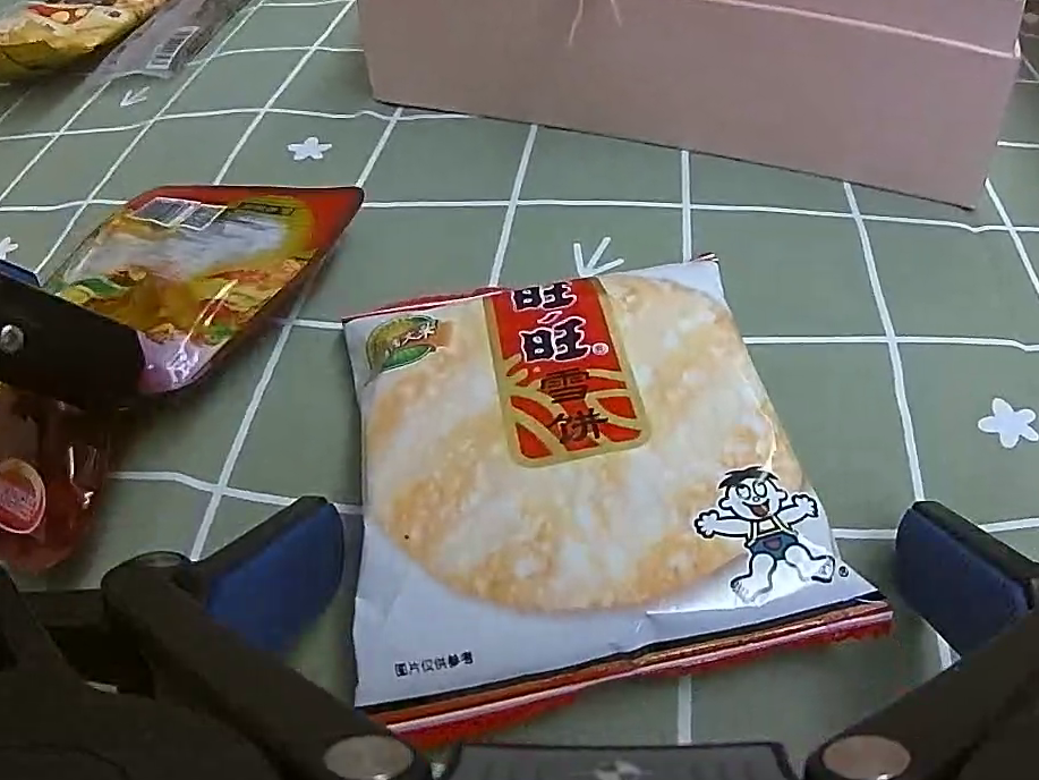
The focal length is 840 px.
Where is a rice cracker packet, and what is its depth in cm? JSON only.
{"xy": [586, 493], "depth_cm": 13.8}
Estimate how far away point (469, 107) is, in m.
0.26
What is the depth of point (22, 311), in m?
0.11
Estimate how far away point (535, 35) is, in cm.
23.7
